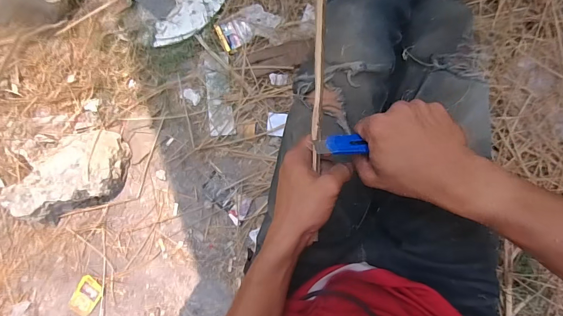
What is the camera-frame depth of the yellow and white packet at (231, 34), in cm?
80.6
